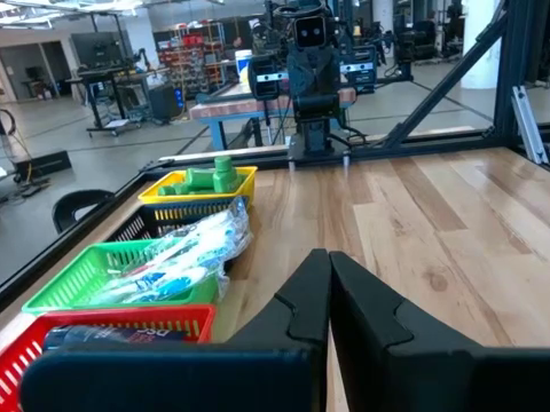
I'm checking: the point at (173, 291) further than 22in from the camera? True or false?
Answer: False
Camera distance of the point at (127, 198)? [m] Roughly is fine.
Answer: 0.72
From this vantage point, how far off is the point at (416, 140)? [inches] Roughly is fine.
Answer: 30
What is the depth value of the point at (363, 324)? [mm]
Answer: 69
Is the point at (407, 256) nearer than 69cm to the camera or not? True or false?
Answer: True
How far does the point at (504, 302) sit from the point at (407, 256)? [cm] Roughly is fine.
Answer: 11
